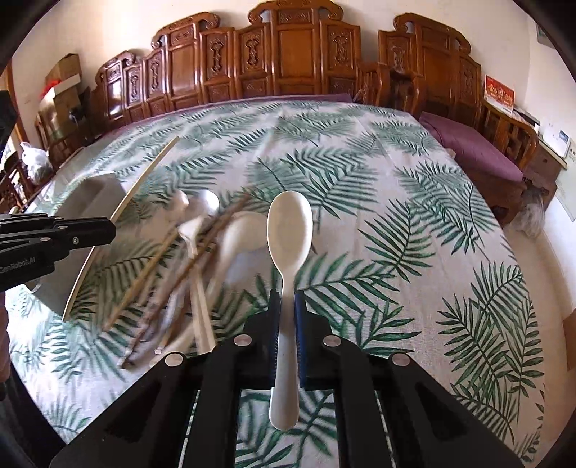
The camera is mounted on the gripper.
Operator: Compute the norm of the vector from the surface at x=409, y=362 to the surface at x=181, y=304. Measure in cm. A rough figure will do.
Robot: 17 centimeters
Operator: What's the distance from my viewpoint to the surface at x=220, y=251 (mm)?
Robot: 178 millimeters
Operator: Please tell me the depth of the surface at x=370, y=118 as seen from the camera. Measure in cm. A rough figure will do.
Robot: 43 centimeters
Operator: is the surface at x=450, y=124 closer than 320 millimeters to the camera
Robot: no
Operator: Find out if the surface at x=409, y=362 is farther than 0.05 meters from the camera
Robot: yes
